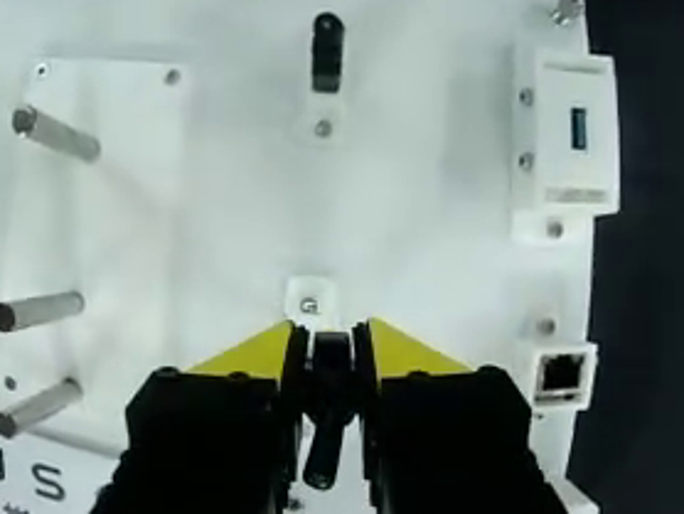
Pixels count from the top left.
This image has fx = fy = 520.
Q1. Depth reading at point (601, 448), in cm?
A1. About 16.7 cm.

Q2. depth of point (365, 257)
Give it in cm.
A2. Its depth is about 15.7 cm.

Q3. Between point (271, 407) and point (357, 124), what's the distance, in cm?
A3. Best guess: 10.1 cm.

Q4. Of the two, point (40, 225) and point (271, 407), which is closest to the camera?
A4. I'd say point (271, 407).

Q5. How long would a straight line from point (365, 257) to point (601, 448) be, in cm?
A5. About 11.5 cm.

